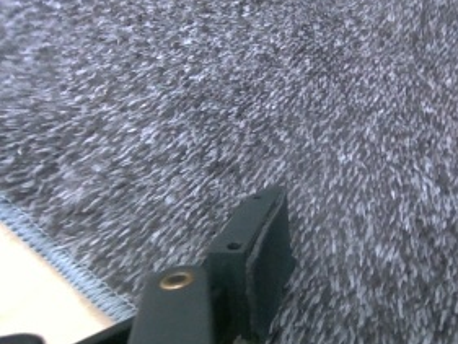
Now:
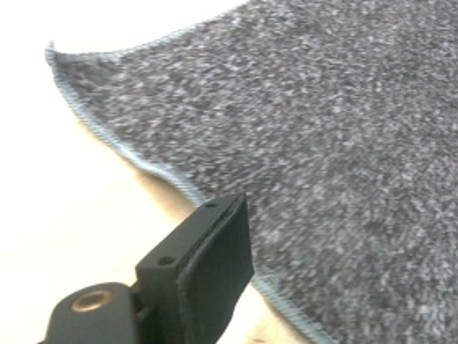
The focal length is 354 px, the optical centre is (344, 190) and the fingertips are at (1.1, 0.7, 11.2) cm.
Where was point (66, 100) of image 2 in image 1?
out of view
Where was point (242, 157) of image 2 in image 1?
[46, 108]
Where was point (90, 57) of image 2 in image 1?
out of view
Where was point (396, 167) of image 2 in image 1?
[257, 96]
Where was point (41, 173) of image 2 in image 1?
out of view
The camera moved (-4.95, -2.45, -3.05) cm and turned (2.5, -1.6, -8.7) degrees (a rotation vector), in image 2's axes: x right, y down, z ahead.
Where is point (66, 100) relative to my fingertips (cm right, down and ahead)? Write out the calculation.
Match in image 1: out of view, so can't triangulate
Depth ≈ 16.3 cm
Right of the camera ≈ -13.0 cm
Down from the camera ≈ -4.2 cm
From the fingertips = (right, down, depth) − fingertips = (-13.0, -4.2, 16.3) − (1.1, 0.7, 11.2) = (-14.1, -4.9, 5.1) cm
Would closing now pinch that exact spot? no
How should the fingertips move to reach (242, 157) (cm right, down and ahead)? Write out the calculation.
Match in image 1: (46, 108)
Lens distortion: small
With the camera's turn undone = (46, 108) rotated by (-2.5, 1.6, 8.7) degrees = (80, 84)
Parallax in x = 80 − 242 = -162 px
Pixels from centre = 80 − 344 = -264 px
Depth = (focal length × move right − pixels from centre × move ahead) ÷ parallax = (354 × (-4.95) − (-264) × (-3.05)) ÷ (-162) = (-1752.3 − 805.2) ÷ (-162) = -2557.5 ÷ (-162) = 15.8 cm
Right of the camera = (x − centre x) × depth ÷ focal length = (242 − 344) × 15.8 ÷ 354 = -4.6 cm
Down from the camera = (y − centre y) × depth ÷ focal length = (157 − 190) × 15.8 ÷ 354 = -1.5 cm
From the fingertips = (right, down, depth) − fingertips = (-4.6, -1.5, 15.8) − (1.1, 0.7, 11.2) = (-5.7, -2.2, 4.6) cm
Would closing now pinch that exact spot? no
